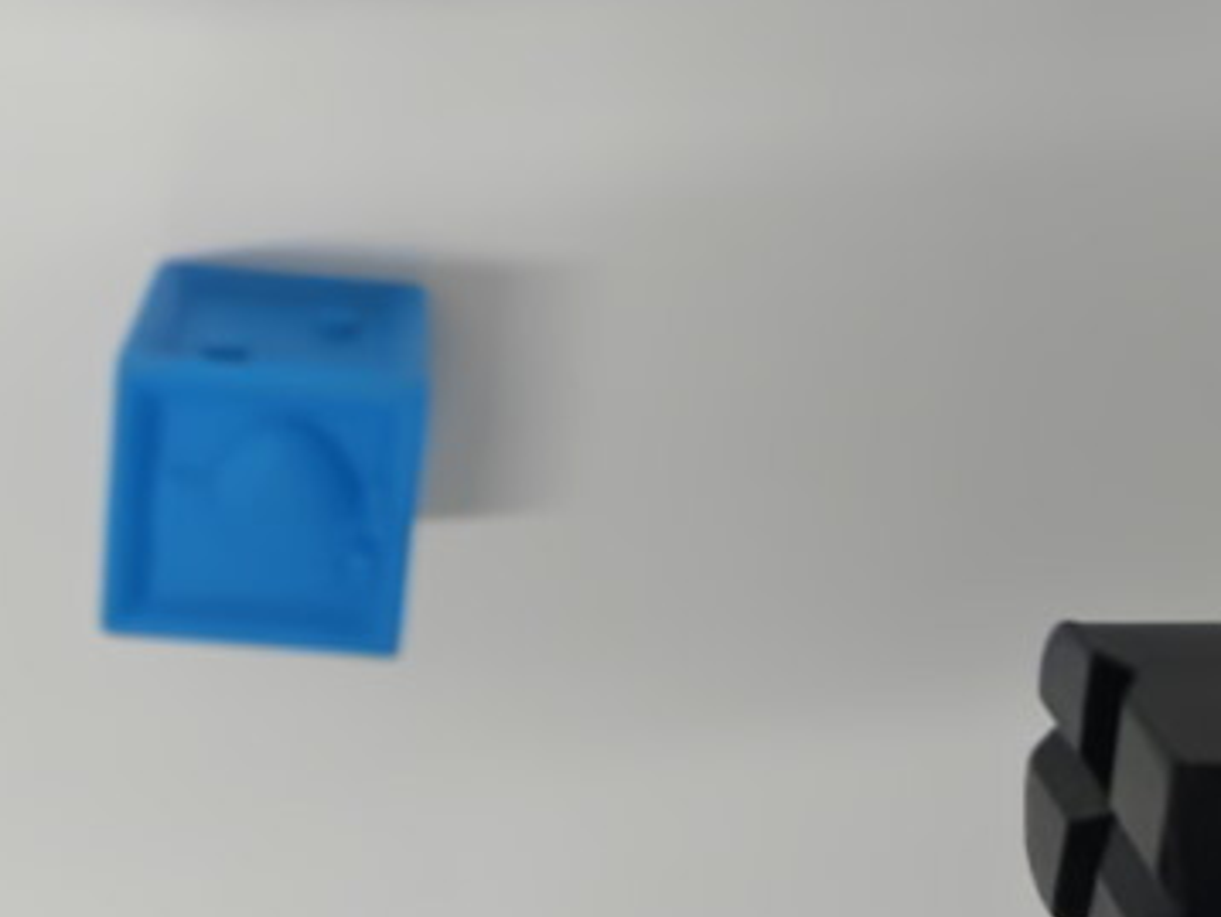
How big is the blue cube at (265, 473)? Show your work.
True size ~ 7.0 cm
Edge pixels: (250, 643), (284, 273)
Apparent size = sqrt((284 - 250)**2 + (643 - 273)**2) = 372 px
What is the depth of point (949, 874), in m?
0.38
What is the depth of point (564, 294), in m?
0.34
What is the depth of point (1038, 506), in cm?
35.2
